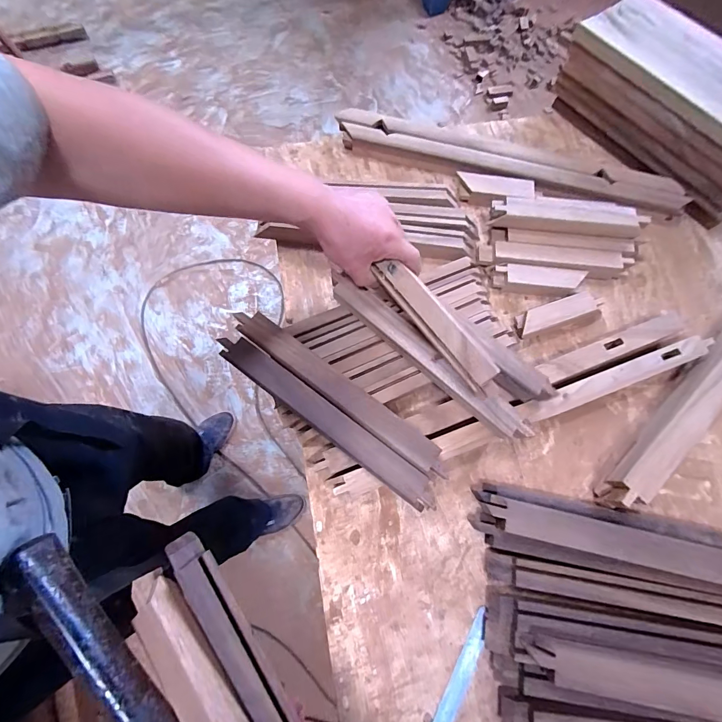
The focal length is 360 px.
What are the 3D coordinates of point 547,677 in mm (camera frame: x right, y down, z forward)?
(190, 322, 367)

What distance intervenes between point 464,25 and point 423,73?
1.161ft

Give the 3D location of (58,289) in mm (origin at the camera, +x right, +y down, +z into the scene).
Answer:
(-1051, -249, 1255)

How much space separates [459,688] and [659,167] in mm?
783

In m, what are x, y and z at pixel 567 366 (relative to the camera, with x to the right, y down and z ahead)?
(0.267, 0.007, 0.466)

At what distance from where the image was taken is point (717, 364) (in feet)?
1.516

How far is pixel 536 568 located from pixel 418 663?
17.0cm

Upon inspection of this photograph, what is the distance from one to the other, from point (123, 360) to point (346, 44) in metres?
1.645

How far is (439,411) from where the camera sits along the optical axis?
44.9 cm

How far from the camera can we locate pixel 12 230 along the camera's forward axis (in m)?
1.372

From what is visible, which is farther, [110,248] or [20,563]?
[110,248]

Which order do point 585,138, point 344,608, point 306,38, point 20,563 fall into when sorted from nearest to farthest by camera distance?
1. point 20,563
2. point 344,608
3. point 585,138
4. point 306,38

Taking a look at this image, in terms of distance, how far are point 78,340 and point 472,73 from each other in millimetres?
1926

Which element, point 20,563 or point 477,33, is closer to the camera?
point 20,563

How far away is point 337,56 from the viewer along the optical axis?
1.598 m

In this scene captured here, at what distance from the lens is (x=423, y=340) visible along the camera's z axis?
447 millimetres

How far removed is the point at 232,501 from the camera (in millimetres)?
983

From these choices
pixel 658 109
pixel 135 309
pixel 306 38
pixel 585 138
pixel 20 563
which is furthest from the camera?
pixel 306 38

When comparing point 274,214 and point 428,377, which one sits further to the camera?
point 428,377

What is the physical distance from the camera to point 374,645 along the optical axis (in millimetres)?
411

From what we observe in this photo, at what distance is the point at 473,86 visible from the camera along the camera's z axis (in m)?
1.587

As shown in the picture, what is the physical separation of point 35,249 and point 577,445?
70.09 inches

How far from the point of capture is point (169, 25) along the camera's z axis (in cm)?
166.7
